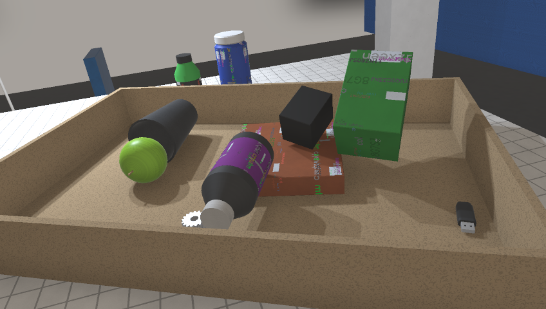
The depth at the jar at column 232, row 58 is 69.9 cm.
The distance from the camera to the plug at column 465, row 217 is 40.3 cm.
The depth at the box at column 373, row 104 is 45.6 cm.
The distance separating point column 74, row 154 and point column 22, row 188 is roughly 10.5 cm.
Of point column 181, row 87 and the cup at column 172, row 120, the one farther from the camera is point column 181, row 87.
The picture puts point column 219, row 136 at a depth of 66.9 cm.
